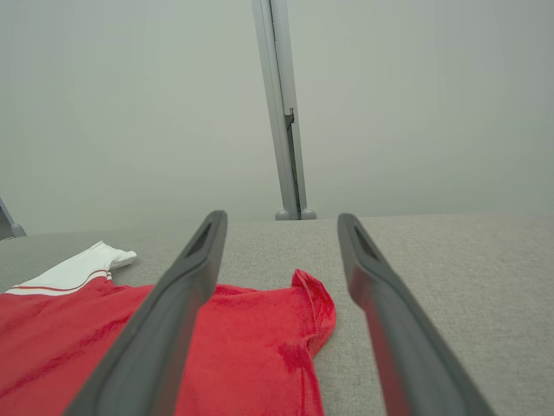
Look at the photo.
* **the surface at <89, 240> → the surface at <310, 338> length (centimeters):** 46.4
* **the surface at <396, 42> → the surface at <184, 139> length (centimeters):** 52.9
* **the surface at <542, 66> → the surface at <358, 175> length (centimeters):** 40.8
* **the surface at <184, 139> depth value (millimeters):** 722
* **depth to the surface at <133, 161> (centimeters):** 78.2
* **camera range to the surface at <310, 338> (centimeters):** 21.6
